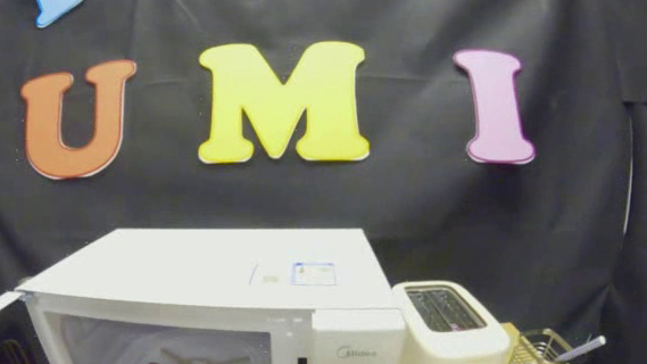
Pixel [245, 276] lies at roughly 14.2 inches from the camera.
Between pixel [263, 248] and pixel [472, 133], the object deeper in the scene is pixel [472, 133].
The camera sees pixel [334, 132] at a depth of 30.8 inches.
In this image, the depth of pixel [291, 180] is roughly 30.6 inches.
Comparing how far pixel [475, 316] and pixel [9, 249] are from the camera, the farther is pixel [9, 249].
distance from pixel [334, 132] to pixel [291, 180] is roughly 5.9 inches
